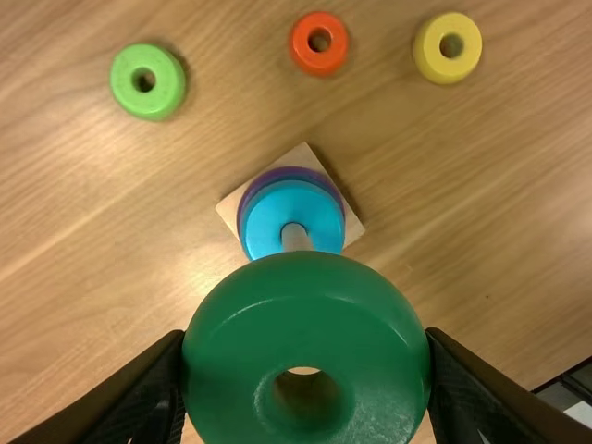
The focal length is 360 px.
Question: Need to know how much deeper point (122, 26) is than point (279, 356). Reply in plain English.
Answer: Around 19.0 cm deeper.

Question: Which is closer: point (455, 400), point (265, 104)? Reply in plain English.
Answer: Should be point (455, 400).

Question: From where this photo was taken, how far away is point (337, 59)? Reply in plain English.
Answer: I'd say 25.6 cm.

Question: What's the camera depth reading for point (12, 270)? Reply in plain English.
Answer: 29.1 cm.

